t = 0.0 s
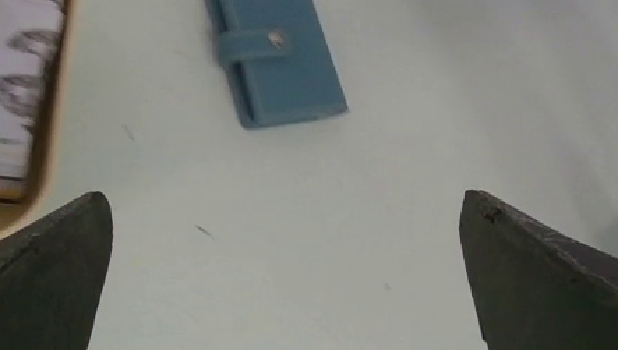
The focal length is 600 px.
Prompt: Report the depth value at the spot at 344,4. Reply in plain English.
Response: From where the picture was taken, the spot at 344,4 is about 46.3 centimeters away.

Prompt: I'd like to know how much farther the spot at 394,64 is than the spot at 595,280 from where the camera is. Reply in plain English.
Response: Relative to the spot at 595,280, the spot at 394,64 is further back by 38.2 centimeters.

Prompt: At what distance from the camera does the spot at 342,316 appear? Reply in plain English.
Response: The estimated depth of the spot at 342,316 from the camera is 38.5 centimeters.

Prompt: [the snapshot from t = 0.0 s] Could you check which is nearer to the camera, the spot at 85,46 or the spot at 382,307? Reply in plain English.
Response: Of the spot at 85,46 and the spot at 382,307, the shallower in depth is the spot at 85,46.

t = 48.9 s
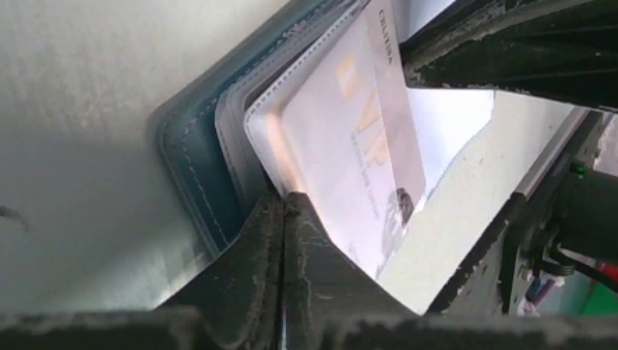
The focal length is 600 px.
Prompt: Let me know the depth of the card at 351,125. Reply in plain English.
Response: The depth at the card at 351,125 is 16.4 centimeters.

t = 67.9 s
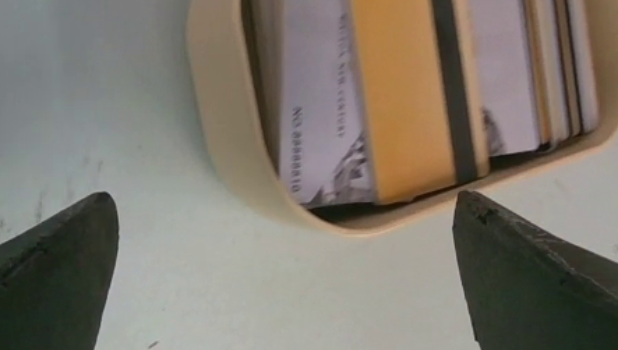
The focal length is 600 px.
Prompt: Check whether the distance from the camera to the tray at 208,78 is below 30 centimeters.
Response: yes

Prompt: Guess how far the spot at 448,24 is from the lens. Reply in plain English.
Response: From the viewpoint of this photo, the spot at 448,24 is 20.8 centimeters away.

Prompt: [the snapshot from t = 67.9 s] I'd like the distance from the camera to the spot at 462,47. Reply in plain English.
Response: In camera coordinates, the spot at 462,47 has a depth of 21.1 centimeters.

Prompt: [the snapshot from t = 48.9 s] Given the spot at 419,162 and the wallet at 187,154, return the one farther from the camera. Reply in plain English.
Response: Given the spot at 419,162 and the wallet at 187,154, the farther one from the lens is the spot at 419,162.

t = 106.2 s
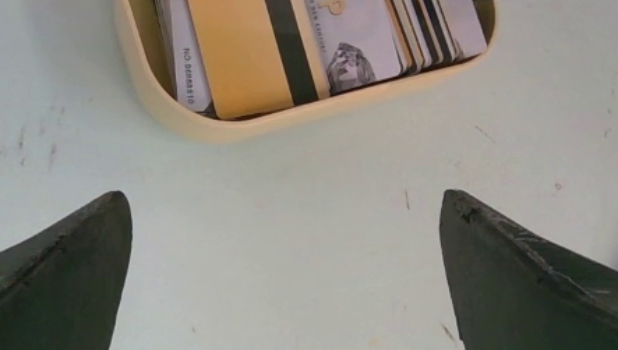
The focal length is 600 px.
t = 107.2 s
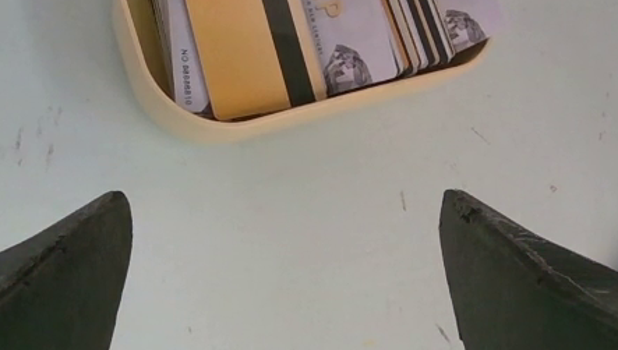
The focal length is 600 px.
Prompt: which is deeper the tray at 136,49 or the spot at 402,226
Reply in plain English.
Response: Given the tray at 136,49 and the spot at 402,226, the farther one from the lens is the spot at 402,226.

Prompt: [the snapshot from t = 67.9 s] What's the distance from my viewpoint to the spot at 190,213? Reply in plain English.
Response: The distance from the camera to the spot at 190,213 is 19.5 centimeters.

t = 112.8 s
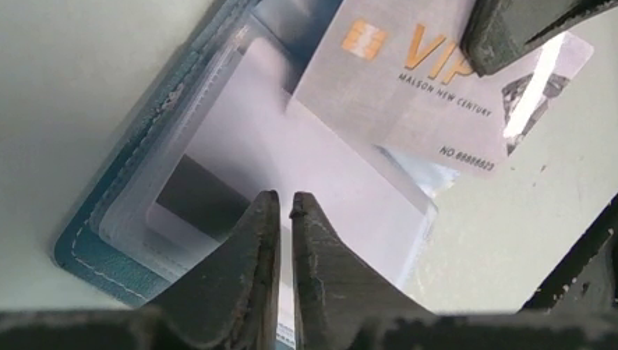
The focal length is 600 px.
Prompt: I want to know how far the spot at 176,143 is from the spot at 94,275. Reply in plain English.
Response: The spot at 94,275 lies at a distance from the spot at 176,143 of about 3.5 centimeters.

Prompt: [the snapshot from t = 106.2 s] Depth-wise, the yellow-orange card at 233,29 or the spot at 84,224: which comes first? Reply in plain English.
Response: Measured from the camera, the closer of the yellow-orange card at 233,29 and the spot at 84,224 is the spot at 84,224.

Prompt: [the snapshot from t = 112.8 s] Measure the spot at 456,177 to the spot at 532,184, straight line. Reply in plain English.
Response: Going straight from the spot at 456,177 to the spot at 532,184 covers 5.6 centimeters.

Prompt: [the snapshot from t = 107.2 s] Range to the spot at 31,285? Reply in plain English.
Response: From where the picture was taken, the spot at 31,285 is about 9.2 centimeters away.

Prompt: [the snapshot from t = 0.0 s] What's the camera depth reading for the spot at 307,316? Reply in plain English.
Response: Seen from the camera, the spot at 307,316 lies at a depth of 37.2 centimeters.

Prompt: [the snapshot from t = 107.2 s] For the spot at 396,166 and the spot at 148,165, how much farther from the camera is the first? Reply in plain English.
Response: Relative to the spot at 148,165, the spot at 396,166 is further back by 5.1 centimeters.

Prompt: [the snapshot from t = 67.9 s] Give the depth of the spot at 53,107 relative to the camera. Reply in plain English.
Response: The distance from the camera to the spot at 53,107 comes out to 17.0 centimeters.

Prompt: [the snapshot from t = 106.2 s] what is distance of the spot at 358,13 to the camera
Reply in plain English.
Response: The z-distance from the camera to the spot at 358,13 is 27.8 centimeters.

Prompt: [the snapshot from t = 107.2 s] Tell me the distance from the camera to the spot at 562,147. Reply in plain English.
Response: The spot at 562,147 lies at roughly 37.3 centimeters from the camera.

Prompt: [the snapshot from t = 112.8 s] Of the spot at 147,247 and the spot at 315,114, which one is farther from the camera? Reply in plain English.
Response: Between the spot at 315,114 and the spot at 147,247, the more distant from the lens is the spot at 315,114.

